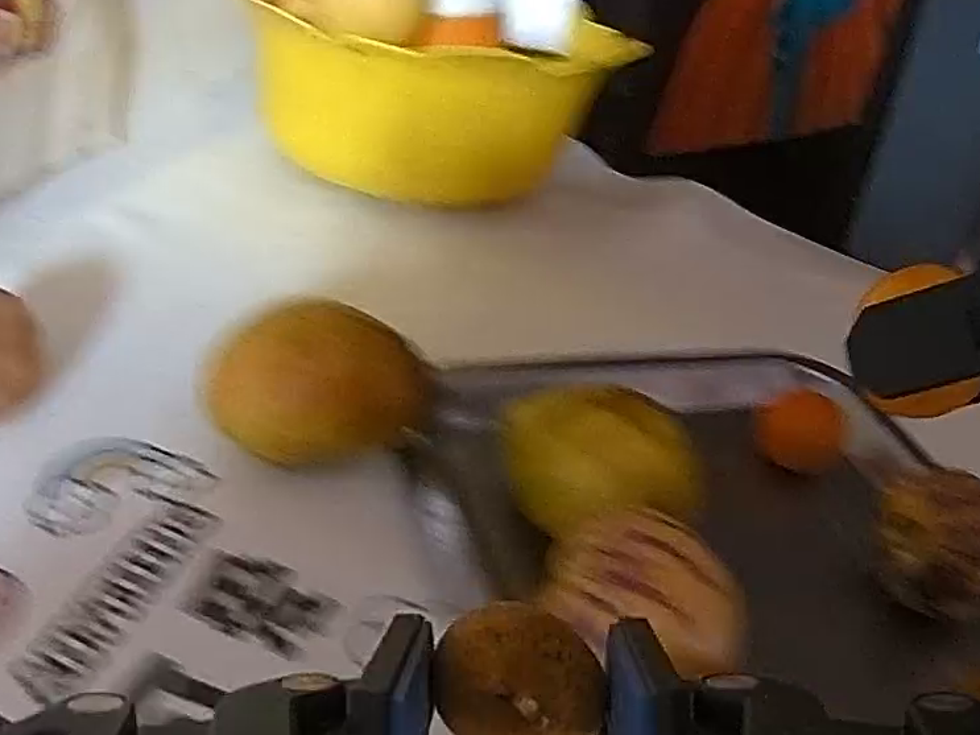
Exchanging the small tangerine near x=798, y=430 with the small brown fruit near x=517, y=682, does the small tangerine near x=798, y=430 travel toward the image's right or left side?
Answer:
Left
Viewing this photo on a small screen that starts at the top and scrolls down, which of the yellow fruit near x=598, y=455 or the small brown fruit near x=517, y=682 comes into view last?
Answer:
The small brown fruit
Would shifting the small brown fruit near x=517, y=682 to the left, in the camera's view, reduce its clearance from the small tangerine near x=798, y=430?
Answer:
No
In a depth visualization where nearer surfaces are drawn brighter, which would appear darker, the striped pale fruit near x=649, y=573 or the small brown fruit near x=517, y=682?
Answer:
The striped pale fruit
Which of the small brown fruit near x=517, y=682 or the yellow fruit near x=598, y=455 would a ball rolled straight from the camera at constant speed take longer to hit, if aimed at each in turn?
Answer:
The yellow fruit
